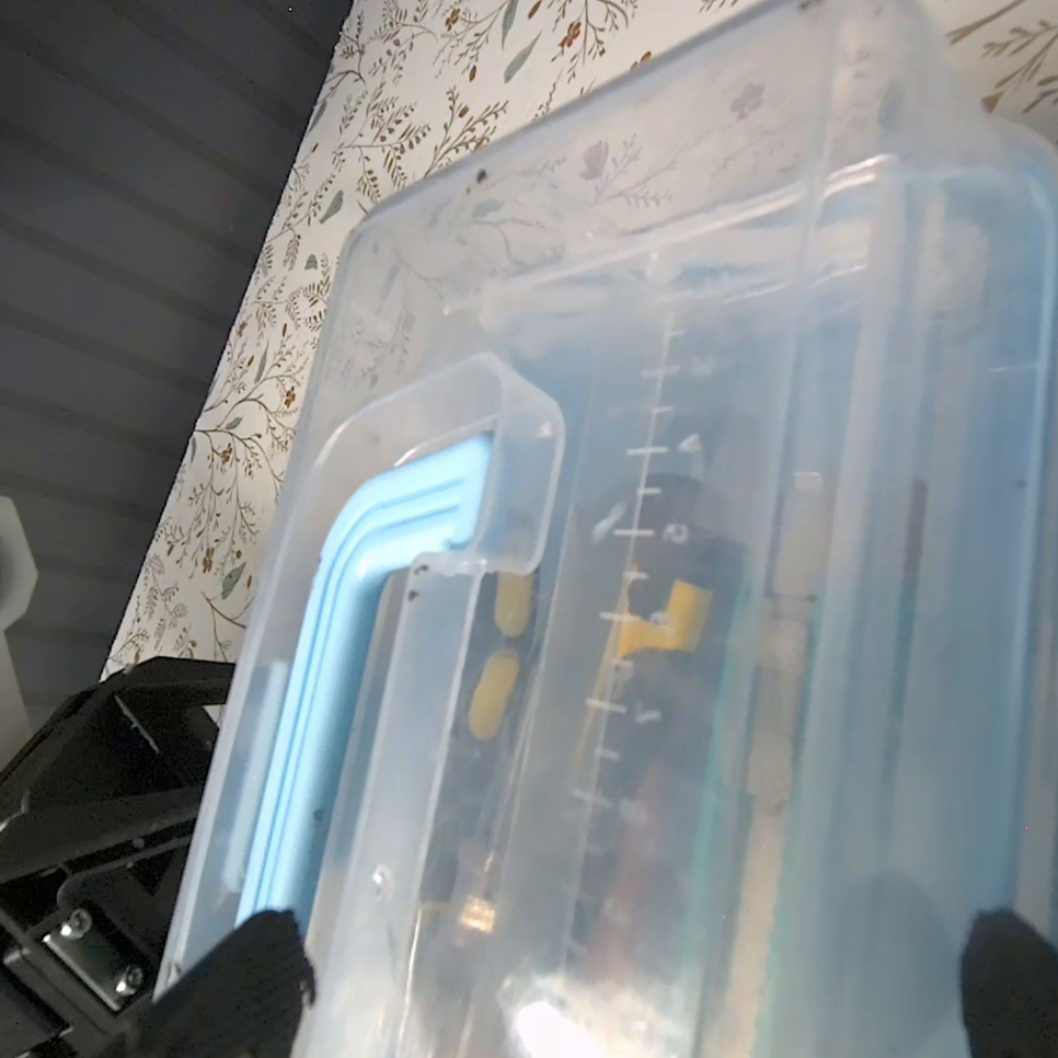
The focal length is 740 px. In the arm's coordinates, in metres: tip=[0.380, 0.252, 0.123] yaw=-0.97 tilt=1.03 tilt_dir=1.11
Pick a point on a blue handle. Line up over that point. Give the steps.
Blue handle: pixel (412, 510)
Going straight down, the gripper lands at: (923, 900)
Error right in the picture ≈ -0.063 m
Error up in the picture ≈ 0.077 m
Picture right, in the arm's axes = (cos(yaw), sin(yaw)) = (cos(-0.97), sin(-0.97)) = (0.565, -0.825)
Picture up, in the arm's axes = (-sin(yaw), cos(yaw)) = (0.825, 0.565)
Move = error right · picture right + error up · picture up = -0.063 · (0.565, -0.825) + 0.077 · (0.825, 0.565) = (0.028, 0.095) m
Target = tip + move = (0.380, 0.252) + (0.028, 0.095) = (0.408, 0.347) m
Distance to move = √(0.028² + 0.095²) = 0.099 m
Already lined up (within 0.02 m)? 0.099 ≥ 0.02, so no
